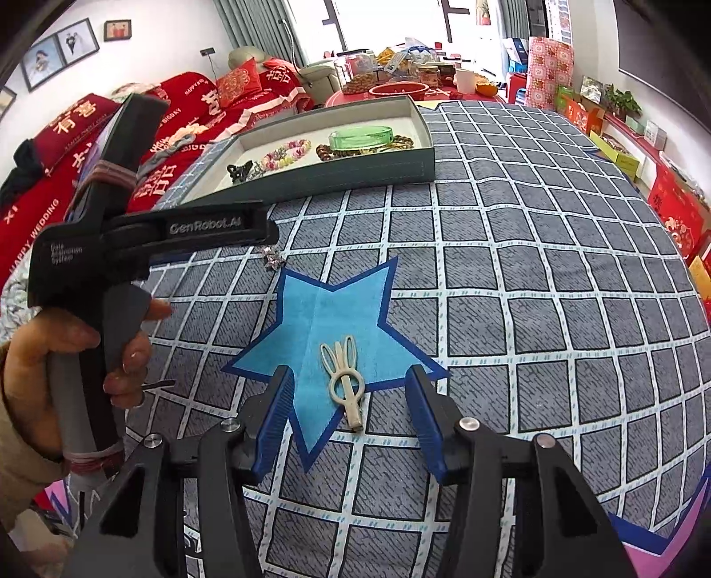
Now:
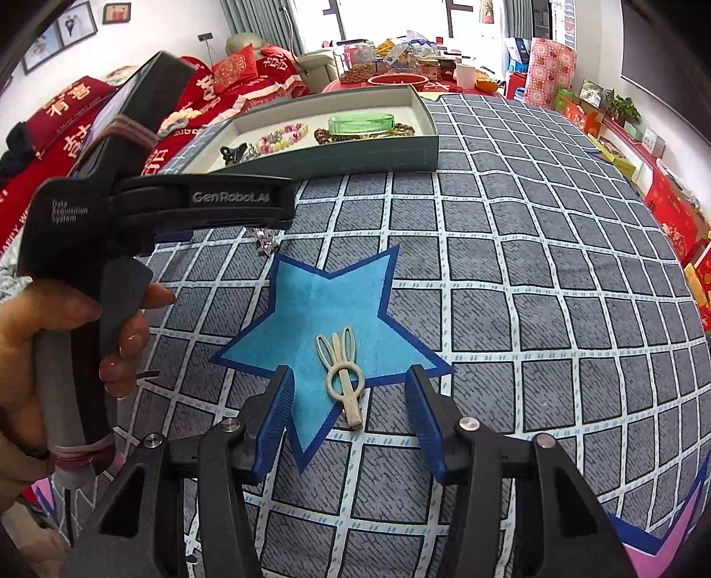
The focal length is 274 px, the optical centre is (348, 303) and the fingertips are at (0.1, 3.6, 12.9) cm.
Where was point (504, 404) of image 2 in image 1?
[498, 406]
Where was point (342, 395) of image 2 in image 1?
[344, 399]
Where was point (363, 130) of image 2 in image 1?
[362, 144]
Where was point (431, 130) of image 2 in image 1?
[428, 141]
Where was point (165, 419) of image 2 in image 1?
[180, 424]
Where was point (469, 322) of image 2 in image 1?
[464, 328]
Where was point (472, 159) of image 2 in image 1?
[469, 168]
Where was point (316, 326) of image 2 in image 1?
[320, 335]
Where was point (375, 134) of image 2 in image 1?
[374, 148]
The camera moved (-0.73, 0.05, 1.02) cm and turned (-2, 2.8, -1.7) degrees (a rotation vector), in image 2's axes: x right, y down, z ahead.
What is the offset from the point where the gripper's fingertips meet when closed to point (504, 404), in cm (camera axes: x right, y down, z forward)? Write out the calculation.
Match in image 1: (498, 406)
Lens distortion: large, but it has little effect on this depth
Without the rotation = (498, 406) rotated by (2, -2.8, 1.7) degrees = (476, 397)
Disparity in x = 476 - 504 = -28 px
Pixels from centre = 476 - 348 = 128 px
Depth = (focal length * move right - pixels from centre * move ahead) / disparity = (274 * (-0.73) - 128 * 1.02) / (-28) = (-200.02 - 130.56) / (-28) = -330.58 / (-28) = 11.8 cm
Right of the camera ≈ 8.1 cm
Down from the camera ≈ 5.2 cm
Offset = (right, down, depth) - fingertips = (8.1, 5.2, 11.8) - (0.1, 3.6, 12.9) = (8.0, 1.6, -1.1) cm
Would the fingertips close on that exact spot? no
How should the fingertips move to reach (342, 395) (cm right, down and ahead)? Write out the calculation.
Match in image 1: (344, 399)
Lens distortion: small
Without the rotation = (344, 399) rotated by (2, -2.8, 1.7) degrees = (328, 388)
Disparity in x = 328 - 342 = -14 px
Pixels from centre = 328 - 348 = -20 px
Depth = (focal length * move right - pixels from centre * move ahead) / disparity = (274 * (-0.73) - (-20) * 1.02) / (-14) = (-200.02 - (-20.4)) / (-14) = -179.62 / (-14) = 12.8 cm
Right of the camera ≈ -0.3 cm
Down from the camera ≈ 4.5 cm
Offset = (right, down, depth) - fingertips = (-0.3, 4.5, 12.8) - (0.1, 3.6, 12.9) = (-0.4, 0.9, -0.1) cm
Would the fingertips close on that exact spot? yes
